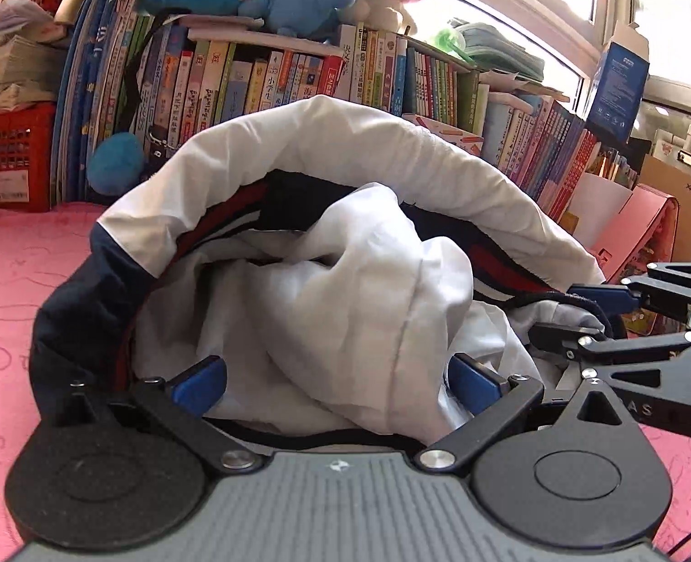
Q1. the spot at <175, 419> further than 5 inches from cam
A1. no

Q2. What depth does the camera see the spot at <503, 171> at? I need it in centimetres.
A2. Roughly 49.1 centimetres from the viewpoint.

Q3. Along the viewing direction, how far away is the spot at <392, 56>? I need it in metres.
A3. Looks like 0.415 metres.

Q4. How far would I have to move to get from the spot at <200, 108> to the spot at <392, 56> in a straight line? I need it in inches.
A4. approx 11.0 inches

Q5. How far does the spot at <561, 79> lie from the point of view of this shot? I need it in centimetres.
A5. Estimated at 60.7 centimetres.

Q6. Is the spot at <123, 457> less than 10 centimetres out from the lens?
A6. yes

